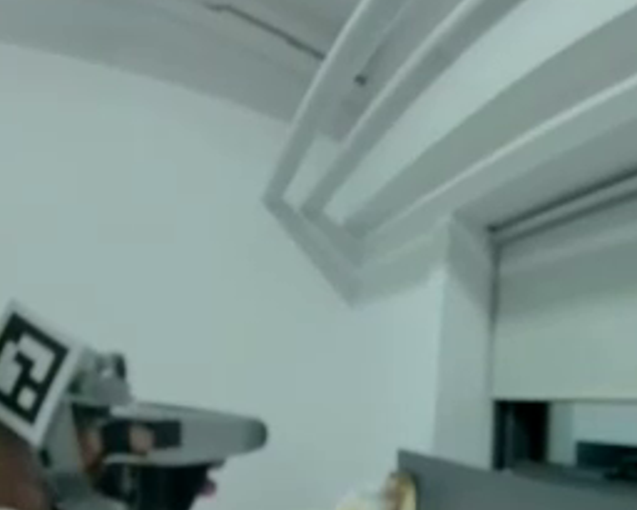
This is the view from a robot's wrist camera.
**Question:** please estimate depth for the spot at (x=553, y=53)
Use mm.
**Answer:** Approximately 797 mm

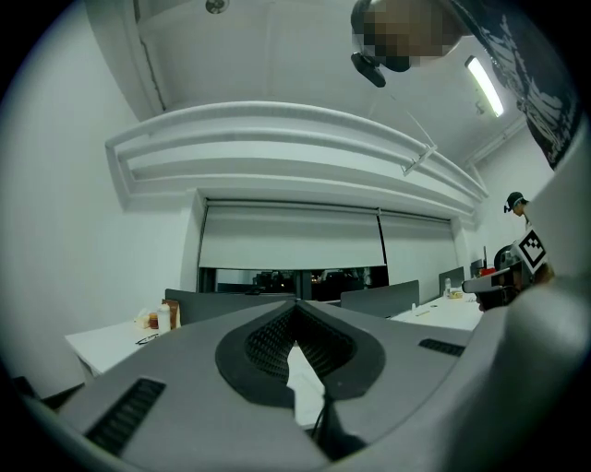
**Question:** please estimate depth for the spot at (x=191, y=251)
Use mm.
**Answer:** Approximately 934 mm

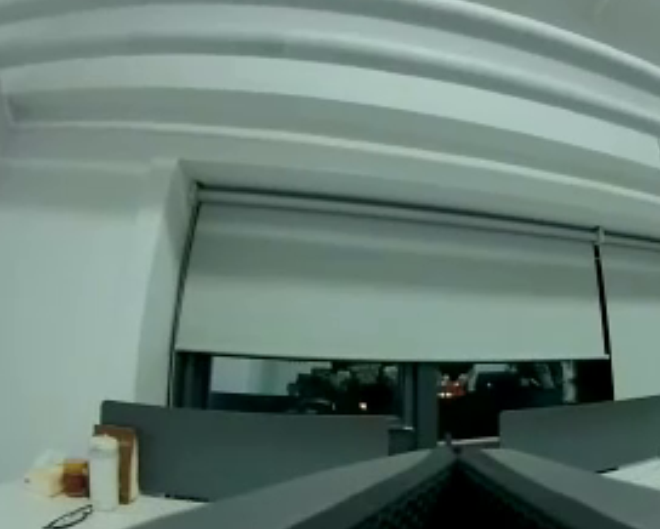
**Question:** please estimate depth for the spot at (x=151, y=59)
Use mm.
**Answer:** Approximately 1321 mm

